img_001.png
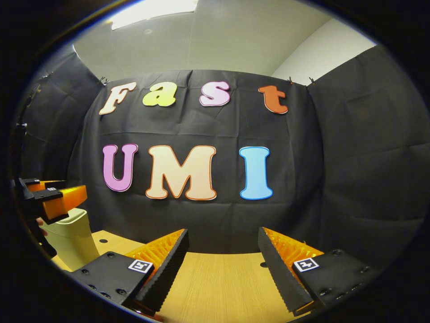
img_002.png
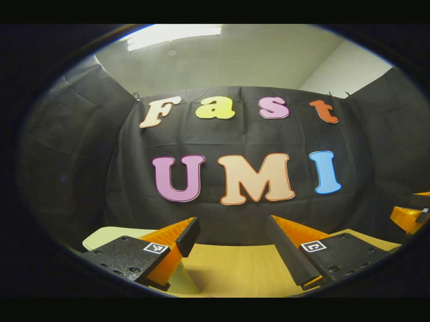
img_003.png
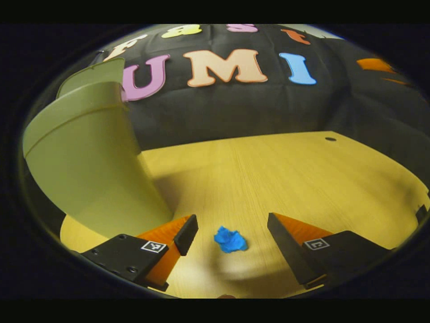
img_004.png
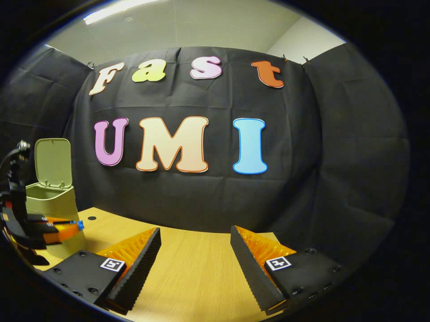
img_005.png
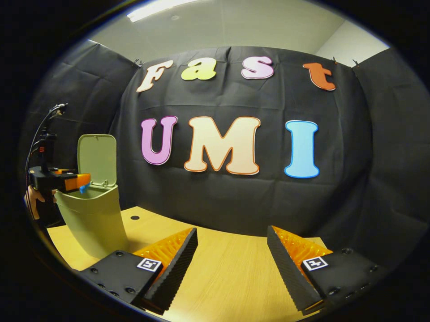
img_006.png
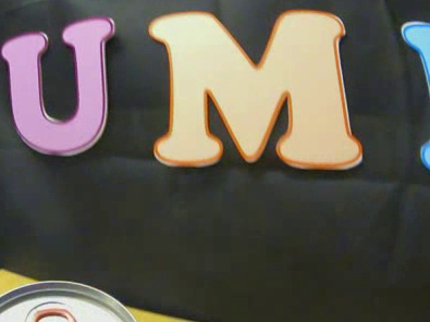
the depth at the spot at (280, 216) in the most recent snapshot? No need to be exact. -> about 60 centimeters
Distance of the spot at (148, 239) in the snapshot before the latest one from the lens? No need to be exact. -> about 49 centimeters
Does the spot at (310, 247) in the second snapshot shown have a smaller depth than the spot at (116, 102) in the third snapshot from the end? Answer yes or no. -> yes
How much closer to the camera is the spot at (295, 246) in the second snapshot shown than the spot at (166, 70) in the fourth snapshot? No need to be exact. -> 62 centimeters
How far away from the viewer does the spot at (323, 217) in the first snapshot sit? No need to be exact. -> about 59 centimeters
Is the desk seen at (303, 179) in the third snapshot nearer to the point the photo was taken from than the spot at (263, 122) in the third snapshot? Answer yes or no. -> yes
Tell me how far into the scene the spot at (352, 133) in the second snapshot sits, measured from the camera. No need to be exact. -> about 57 centimeters
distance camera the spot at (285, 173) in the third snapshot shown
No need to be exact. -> about 35 centimeters
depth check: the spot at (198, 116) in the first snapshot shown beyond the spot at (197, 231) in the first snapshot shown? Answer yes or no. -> yes
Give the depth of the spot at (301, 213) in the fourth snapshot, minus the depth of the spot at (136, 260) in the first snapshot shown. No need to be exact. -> 57 centimeters
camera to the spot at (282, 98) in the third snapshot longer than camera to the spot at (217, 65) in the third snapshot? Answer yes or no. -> yes
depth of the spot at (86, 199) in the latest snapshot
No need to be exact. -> about 67 centimeters
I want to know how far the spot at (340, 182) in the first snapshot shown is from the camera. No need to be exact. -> about 54 centimeters
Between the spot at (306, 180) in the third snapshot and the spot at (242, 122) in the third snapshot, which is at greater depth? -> the spot at (242, 122) in the third snapshot
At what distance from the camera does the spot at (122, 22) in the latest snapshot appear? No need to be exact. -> about 64 centimeters
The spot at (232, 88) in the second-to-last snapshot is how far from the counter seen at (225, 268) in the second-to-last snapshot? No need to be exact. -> about 88 centimeters
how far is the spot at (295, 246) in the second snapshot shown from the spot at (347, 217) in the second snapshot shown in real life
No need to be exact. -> about 84 centimeters
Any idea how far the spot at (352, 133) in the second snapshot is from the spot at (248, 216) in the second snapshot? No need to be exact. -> about 89 centimeters
